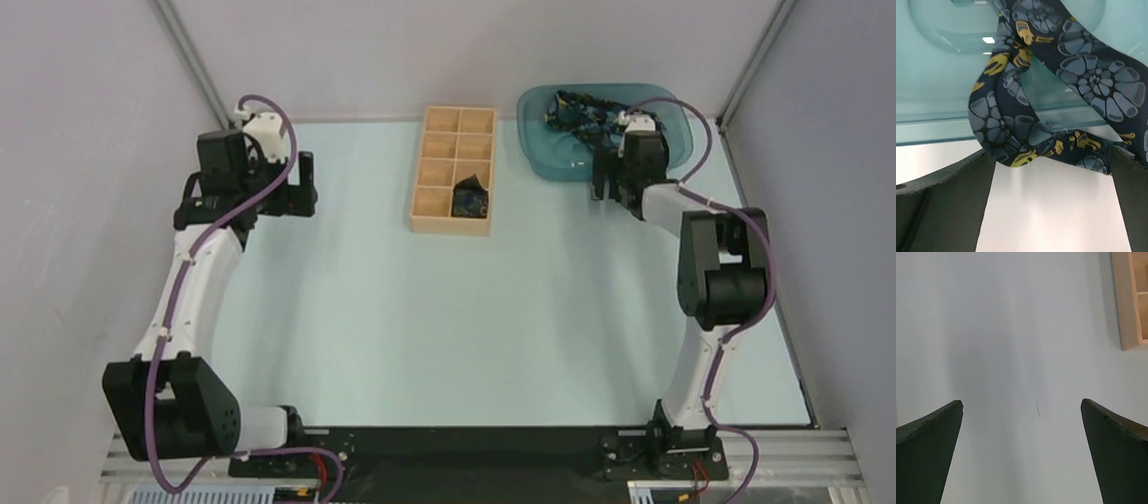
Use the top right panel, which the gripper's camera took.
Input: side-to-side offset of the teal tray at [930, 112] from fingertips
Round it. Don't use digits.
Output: eleven centimetres to the left
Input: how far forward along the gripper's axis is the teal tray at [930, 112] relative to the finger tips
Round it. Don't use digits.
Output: five centimetres
